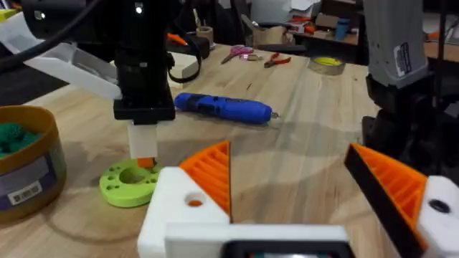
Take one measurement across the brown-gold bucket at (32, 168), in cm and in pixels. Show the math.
Physical span ≈ 14.5 cm
Opposite edges: (32, 107), (32, 212)
Span in the image = 212 − 107 = 105 px
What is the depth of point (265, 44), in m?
1.358
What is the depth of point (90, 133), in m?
0.487
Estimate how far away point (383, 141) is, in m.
0.441
